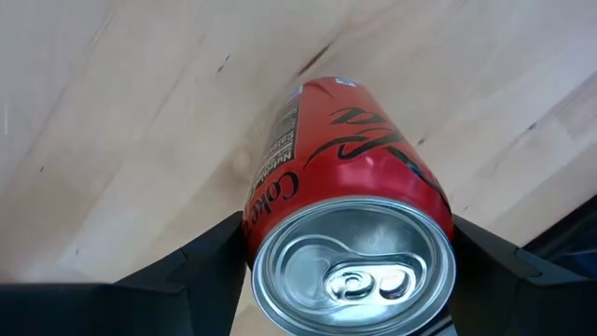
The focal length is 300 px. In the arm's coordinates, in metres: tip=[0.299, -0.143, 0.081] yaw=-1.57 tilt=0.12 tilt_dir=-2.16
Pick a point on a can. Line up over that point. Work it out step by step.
Can: pixel (349, 227)
Going straight down, the gripper lands at: (328, 223)
Error right in the image ≈ -0.001 m
Error up in the image ≈ 0.020 m
Image right, in the arm's axes = (cos(yaw), sin(yaw)) = (cos(-1.57), sin(-1.57)) = (0.001, -1.000)
Image up, in the arm's axes = (-sin(yaw), cos(yaw)) = (1.000, 0.001)
Move = error right × image right + error up × image up = -0.001 × (0.001, -1.000) + 0.020 × (1.000, 0.001) = (0.020, 0.001) m
New position = tip + move = (0.299, -0.143) + (0.020, 0.001) = (0.319, -0.142) m
Distance to move = √(0.020² + 0.001²) = 0.02002 m
Already lined up (within 0.02 m)? 0.02002 ≥ 0.02, so no
